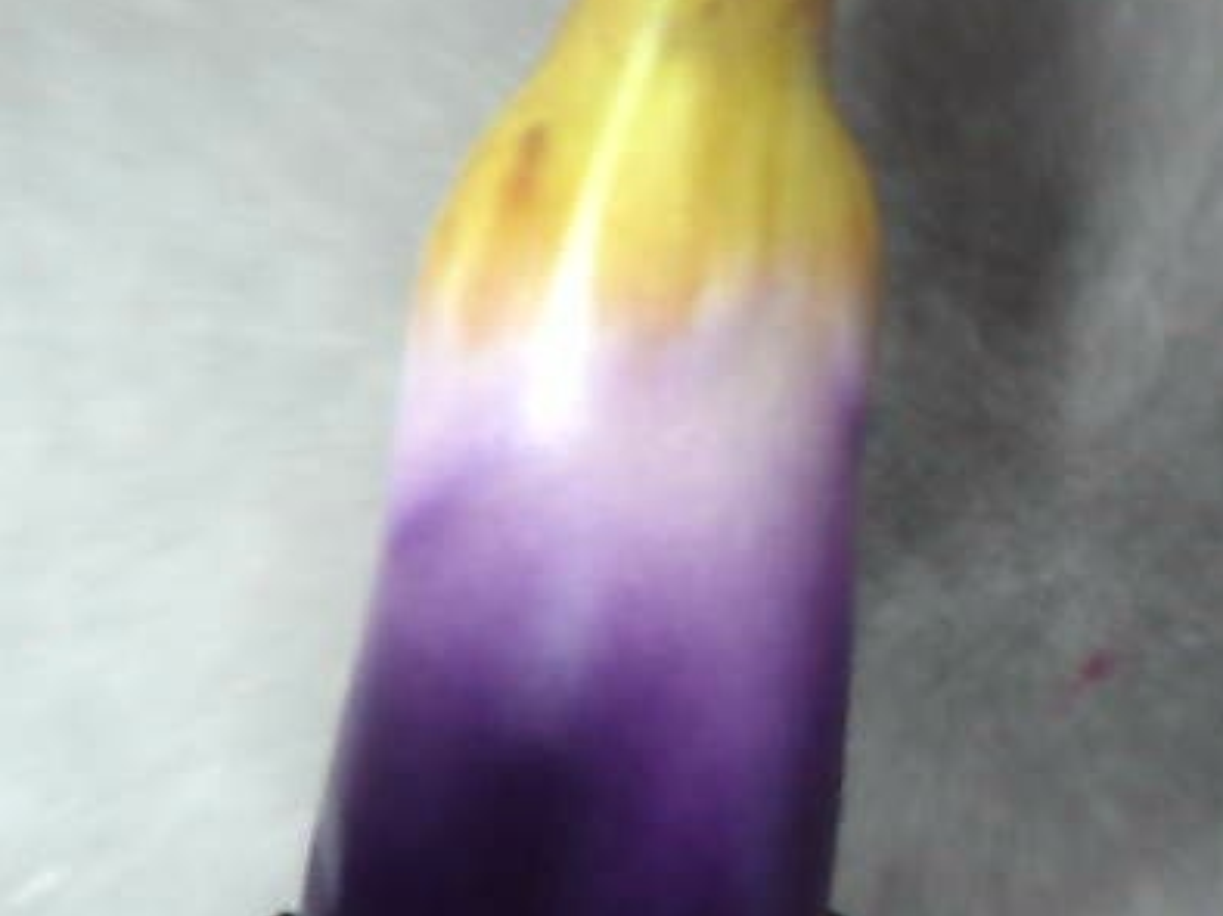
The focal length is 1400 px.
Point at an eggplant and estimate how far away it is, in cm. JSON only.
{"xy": [597, 808], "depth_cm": 8.4}
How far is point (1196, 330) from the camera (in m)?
0.124
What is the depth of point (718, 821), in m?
0.085
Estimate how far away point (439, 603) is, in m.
0.089
